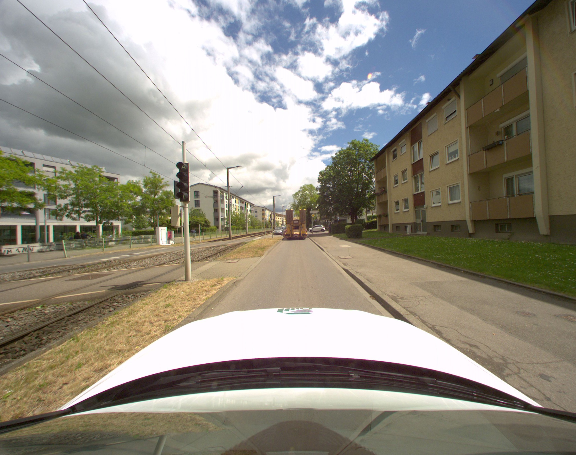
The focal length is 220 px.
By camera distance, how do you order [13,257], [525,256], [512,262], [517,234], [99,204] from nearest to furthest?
[512,262] → [525,256] → [517,234] → [13,257] → [99,204]

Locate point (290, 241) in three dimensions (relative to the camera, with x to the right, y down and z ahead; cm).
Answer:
(-20, 156, 2292)

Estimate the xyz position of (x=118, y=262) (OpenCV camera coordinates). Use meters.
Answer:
(-8.84, 1.82, 10.99)

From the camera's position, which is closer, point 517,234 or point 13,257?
point 517,234

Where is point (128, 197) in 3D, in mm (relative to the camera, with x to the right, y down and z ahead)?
(-17791, -3049, 23476)

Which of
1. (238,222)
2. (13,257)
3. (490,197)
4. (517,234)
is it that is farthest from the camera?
(238,222)

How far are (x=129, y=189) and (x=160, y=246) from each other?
22.8ft

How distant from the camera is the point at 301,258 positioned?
394 inches

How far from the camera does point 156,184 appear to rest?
2872 centimetres

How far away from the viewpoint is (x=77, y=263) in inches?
436

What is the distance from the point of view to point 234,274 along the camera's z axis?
6.93m

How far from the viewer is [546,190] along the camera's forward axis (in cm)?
898

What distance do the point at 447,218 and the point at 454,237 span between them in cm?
232

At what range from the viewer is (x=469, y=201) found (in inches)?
503

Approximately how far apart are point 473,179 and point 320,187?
21.9 metres

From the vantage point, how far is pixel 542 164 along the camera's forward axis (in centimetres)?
903

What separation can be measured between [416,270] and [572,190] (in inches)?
303

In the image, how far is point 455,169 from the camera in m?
14.1

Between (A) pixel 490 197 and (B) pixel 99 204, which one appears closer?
(A) pixel 490 197

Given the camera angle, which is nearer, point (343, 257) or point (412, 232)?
point (343, 257)

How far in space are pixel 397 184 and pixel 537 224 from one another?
13.9 m

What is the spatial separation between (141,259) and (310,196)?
45.5m

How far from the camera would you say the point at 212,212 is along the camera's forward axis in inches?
2581
